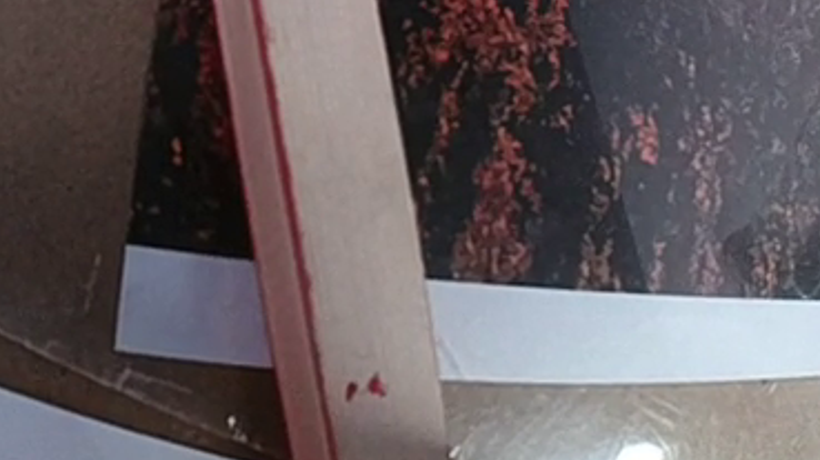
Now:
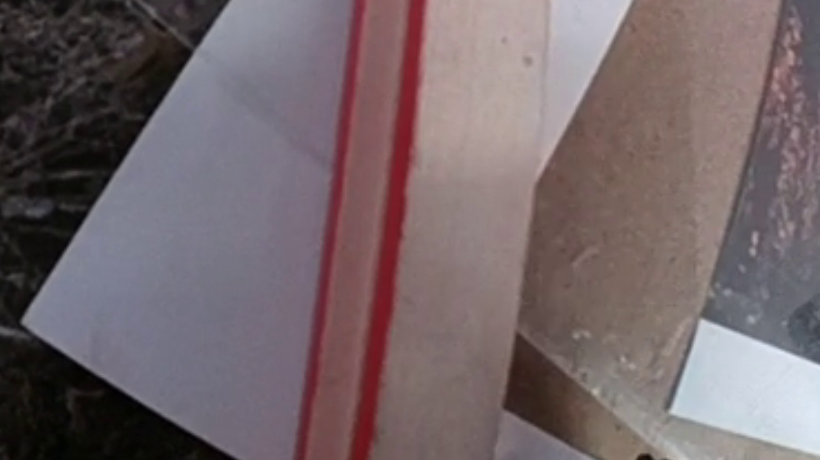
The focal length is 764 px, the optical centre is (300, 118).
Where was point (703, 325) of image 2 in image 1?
[127, 260]
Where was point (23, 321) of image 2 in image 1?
out of view
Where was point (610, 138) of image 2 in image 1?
out of view
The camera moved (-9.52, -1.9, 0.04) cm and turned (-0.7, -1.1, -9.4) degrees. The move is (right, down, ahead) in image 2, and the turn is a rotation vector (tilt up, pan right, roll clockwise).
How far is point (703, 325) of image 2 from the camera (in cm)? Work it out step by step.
In image 1: (127, 260)
Lens distortion: too large to triangulate
Estimated depth ~ 11.3 cm
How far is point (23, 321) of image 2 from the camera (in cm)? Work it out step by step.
In image 1: out of view, so can't triangulate
Estimated depth ~ 9.9 cm
